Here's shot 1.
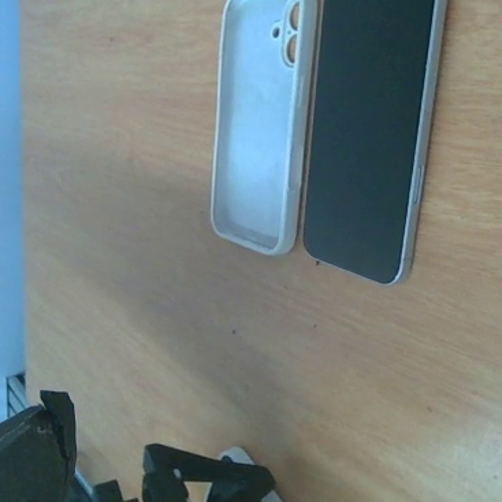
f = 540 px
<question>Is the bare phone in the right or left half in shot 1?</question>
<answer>right</answer>
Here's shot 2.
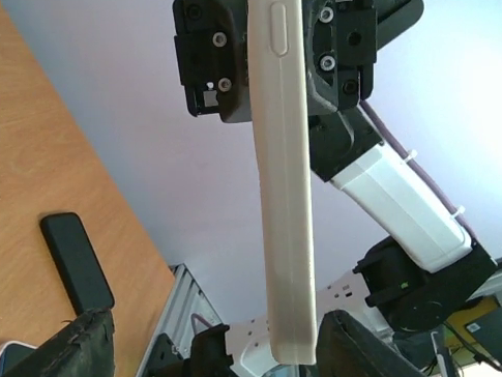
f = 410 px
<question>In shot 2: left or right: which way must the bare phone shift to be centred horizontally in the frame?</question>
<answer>right</answer>
